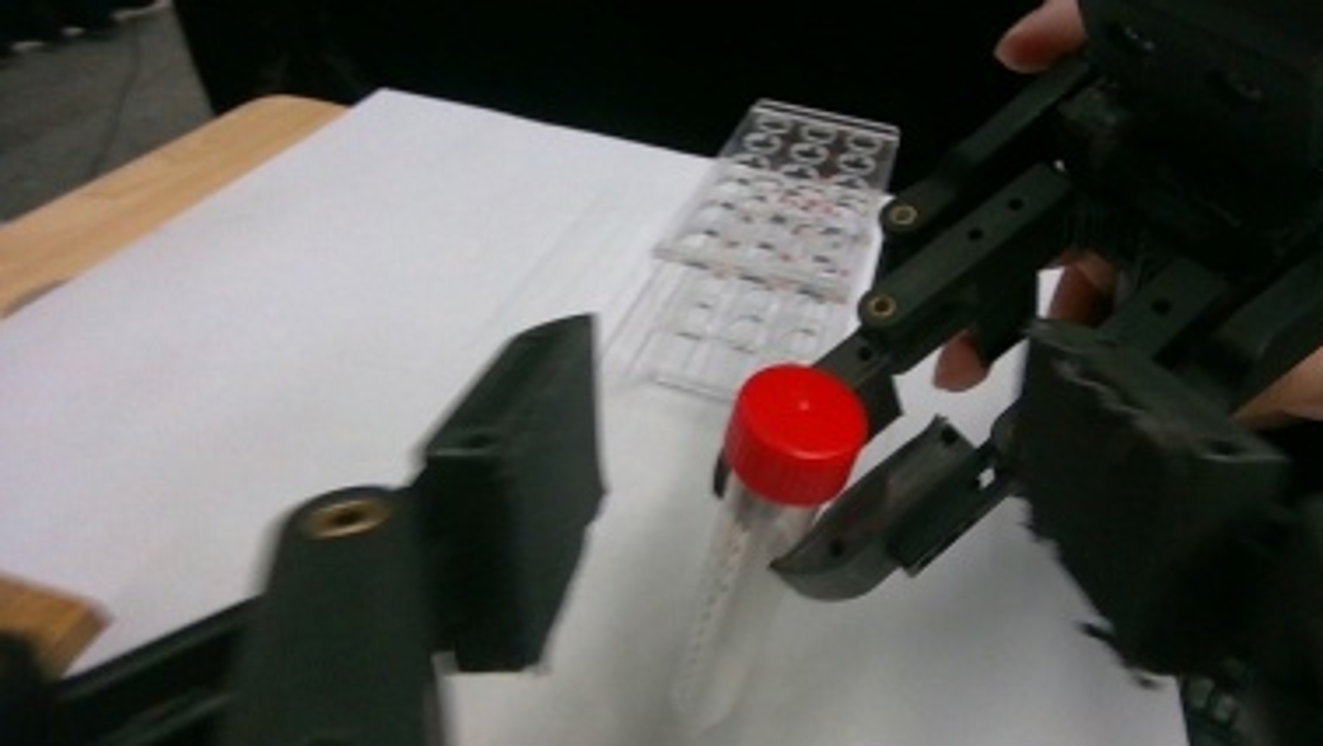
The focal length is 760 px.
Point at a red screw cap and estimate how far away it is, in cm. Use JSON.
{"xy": [796, 425], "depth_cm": 11.9}
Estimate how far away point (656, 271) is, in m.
0.411
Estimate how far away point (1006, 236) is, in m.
0.157
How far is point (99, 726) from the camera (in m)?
0.060
